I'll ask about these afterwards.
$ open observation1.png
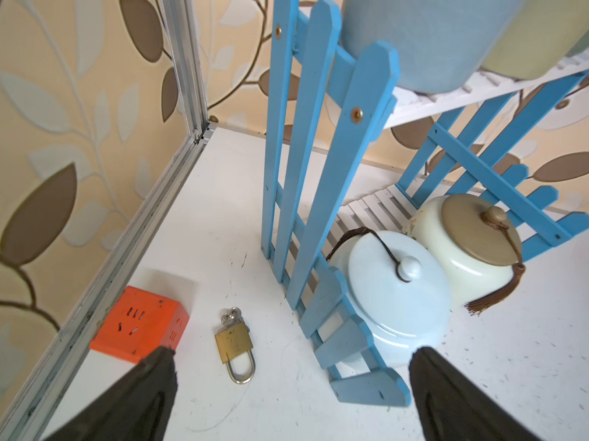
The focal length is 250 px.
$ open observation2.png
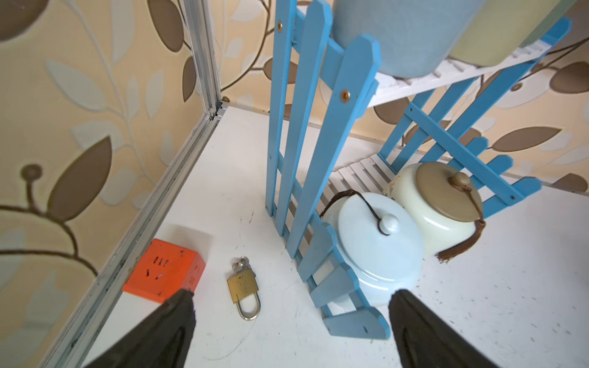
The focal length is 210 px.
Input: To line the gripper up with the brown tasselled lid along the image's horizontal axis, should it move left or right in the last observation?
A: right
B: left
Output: A
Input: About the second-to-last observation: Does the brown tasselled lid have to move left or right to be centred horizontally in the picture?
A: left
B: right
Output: A
